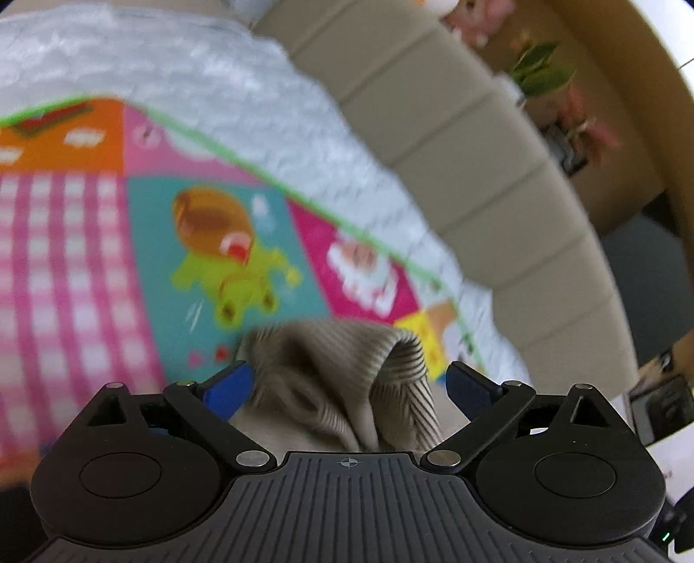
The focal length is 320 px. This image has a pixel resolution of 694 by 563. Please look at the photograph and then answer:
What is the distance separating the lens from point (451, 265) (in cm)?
67.8

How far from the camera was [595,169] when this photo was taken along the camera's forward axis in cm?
85.4

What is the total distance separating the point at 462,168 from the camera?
0.611 meters

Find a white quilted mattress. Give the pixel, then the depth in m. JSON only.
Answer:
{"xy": [303, 129], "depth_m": 0.488}

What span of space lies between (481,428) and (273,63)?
70.9 cm

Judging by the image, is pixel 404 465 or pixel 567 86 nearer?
pixel 404 465

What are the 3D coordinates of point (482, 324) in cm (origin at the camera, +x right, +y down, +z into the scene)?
(27.7, 7.6, 62.9)

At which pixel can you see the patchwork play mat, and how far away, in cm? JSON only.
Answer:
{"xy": [108, 259], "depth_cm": 18.5}

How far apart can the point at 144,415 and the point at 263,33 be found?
86.4cm

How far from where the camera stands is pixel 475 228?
0.653 meters

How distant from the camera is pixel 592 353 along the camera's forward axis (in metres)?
0.654

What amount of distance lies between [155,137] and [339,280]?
0.254 m

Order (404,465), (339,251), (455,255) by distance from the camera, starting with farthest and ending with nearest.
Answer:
(455,255)
(339,251)
(404,465)

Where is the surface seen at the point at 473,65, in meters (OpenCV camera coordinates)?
(0.257, -0.456, 0.516)

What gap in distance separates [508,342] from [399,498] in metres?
0.786

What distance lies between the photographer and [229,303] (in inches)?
9.93

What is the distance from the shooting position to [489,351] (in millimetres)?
610

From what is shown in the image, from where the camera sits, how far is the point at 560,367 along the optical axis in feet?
2.297

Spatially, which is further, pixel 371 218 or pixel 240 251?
pixel 371 218
